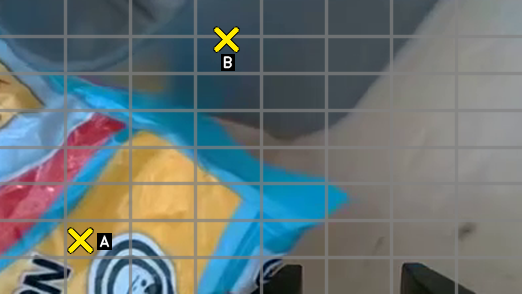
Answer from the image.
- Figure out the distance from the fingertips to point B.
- About 3.4 inches
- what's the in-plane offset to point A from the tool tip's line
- Left: 2.2 inches and up: 0.7 inches
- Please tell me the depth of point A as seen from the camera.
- About 3.4 inches
